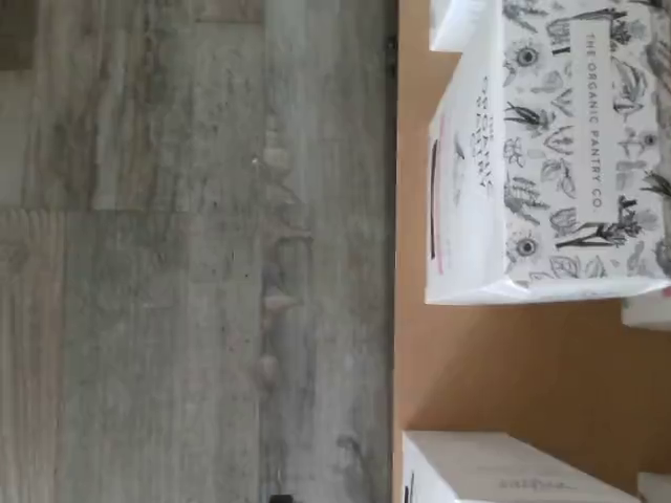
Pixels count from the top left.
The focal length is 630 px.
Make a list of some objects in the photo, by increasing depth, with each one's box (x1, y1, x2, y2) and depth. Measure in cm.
white box: [426, 0, 671, 304]; 22.9 cm
white box: [402, 432, 638, 503]; 27.3 cm
brown cardboard box: [394, 0, 671, 502]; 39.9 cm

